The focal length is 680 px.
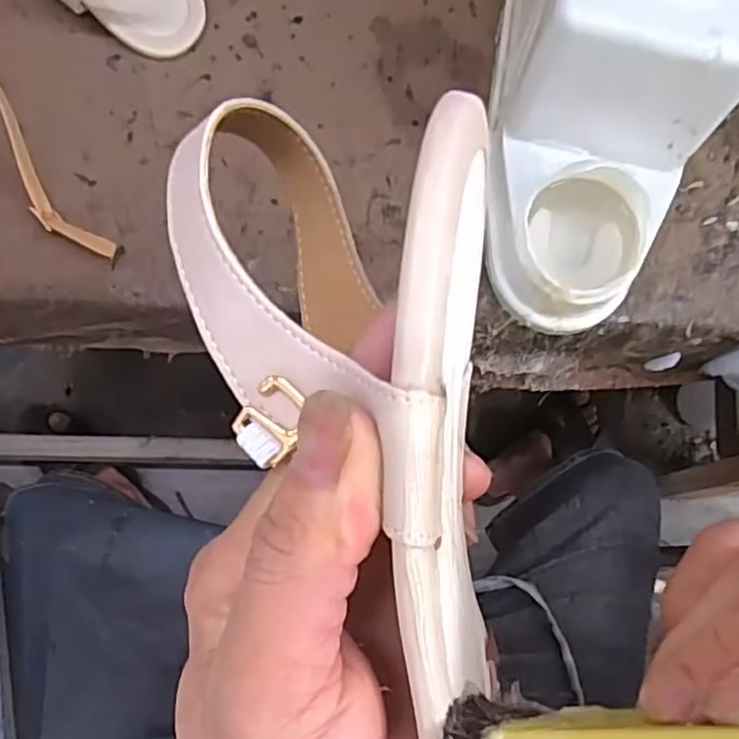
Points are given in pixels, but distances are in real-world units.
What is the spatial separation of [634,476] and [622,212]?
0.290 metres

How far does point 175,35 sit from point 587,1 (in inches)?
8.92

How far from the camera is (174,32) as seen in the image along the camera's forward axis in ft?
1.427

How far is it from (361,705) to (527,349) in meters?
0.362

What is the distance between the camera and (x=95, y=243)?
15.32 inches

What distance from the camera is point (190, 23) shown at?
0.441 m

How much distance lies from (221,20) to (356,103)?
0.089m

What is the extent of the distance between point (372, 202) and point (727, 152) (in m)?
0.221

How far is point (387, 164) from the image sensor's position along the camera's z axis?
43.4 cm

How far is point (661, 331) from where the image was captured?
431 millimetres

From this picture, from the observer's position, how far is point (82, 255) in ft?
1.298

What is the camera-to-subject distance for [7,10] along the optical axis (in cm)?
43.6

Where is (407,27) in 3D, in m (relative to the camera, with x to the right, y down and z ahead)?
(0.023, -0.190, 0.462)

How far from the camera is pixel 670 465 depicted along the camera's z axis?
1124 millimetres

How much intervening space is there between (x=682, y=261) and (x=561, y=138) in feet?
0.353

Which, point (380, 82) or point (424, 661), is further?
point (380, 82)

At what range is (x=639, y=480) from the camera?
603 mm

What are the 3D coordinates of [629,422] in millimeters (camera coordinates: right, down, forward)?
(428, 106, 1123)

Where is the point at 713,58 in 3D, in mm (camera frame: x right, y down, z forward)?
(151, -126, 338)
